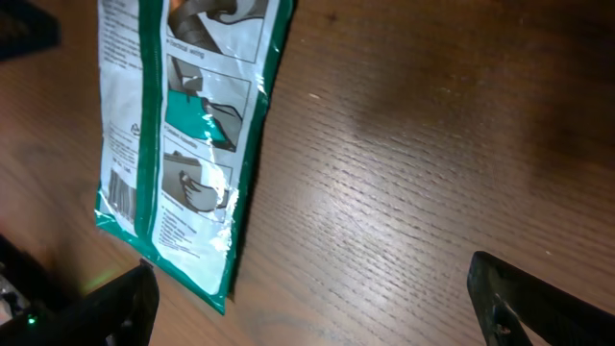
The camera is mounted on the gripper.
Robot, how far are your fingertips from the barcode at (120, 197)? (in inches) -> 7.6 inches.
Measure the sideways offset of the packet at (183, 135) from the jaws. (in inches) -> 2.7 inches to the left.
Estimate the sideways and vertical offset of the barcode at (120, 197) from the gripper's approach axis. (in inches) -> 5.4 inches to the left, 1.7 inches down.
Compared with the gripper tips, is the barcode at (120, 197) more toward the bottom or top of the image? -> Top.
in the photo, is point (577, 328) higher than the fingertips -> No.
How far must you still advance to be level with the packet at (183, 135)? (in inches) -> 3.8 inches.
